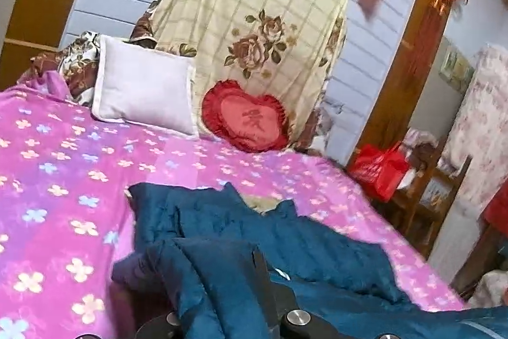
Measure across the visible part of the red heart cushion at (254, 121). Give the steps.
Real span ≈ 44.5 cm
Opposite edges: (203, 100), (286, 135)
Span in the image = sqrt((286 - 203)^2 + (135 - 100)^2) = 90 px
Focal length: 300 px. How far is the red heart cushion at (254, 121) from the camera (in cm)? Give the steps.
Depth = focal length * real span / span in the image = 300 * 44.5 / 90 = 148.3 cm
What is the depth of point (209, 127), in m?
1.332
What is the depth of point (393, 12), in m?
1.416
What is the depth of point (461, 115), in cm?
154.6
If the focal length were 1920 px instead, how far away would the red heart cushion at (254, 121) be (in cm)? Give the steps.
Depth = focal length * real span / span in the image = 1920 * 44.5 / 90 = 949.3 cm
